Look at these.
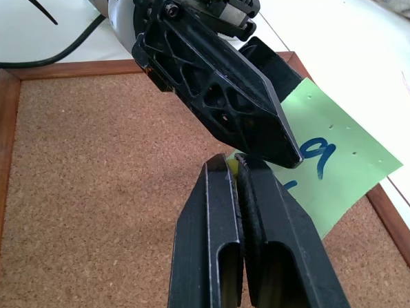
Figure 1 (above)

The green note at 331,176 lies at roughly 0.103 m from the camera.
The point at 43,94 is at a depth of 0.225 m.
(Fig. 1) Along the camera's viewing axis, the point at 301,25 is 0.359 m out.
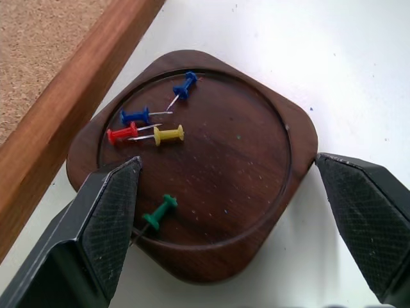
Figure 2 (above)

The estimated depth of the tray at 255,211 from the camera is 0.097 m.
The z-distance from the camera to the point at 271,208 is 0.097 m.
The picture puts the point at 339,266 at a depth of 0.096 m.
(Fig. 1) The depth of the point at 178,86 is 0.114 m.
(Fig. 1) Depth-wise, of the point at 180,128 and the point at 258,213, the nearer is the point at 258,213.
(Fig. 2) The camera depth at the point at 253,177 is 0.103 m.
